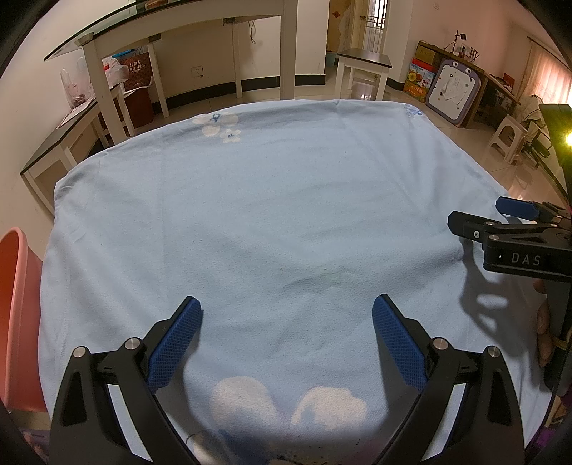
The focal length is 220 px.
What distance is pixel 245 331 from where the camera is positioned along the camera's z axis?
0.358 feet

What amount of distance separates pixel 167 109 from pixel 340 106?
1.639 meters

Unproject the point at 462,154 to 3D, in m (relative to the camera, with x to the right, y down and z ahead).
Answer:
(0.239, -0.110, 0.215)

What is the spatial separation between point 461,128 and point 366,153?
2458 mm

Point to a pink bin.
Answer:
(13, 315)

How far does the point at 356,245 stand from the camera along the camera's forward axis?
141 millimetres

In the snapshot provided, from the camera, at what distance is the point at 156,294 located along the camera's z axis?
11.8 cm

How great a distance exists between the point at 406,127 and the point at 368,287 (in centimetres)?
24.8

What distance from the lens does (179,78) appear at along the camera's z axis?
1.231 metres

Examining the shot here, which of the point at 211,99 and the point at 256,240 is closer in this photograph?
the point at 256,240

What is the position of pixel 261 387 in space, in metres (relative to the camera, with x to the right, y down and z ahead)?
(-0.013, 0.076, 0.091)

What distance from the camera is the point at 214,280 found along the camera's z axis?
0.126 meters

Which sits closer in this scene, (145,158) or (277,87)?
(145,158)

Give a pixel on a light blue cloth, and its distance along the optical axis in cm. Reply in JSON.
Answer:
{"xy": [268, 221], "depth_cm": 15.2}

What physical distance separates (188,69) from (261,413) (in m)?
1.908

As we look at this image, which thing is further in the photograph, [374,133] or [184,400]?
[374,133]

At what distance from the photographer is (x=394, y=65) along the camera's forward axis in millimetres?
1762

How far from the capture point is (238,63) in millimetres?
1295

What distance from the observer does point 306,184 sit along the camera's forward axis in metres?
0.174
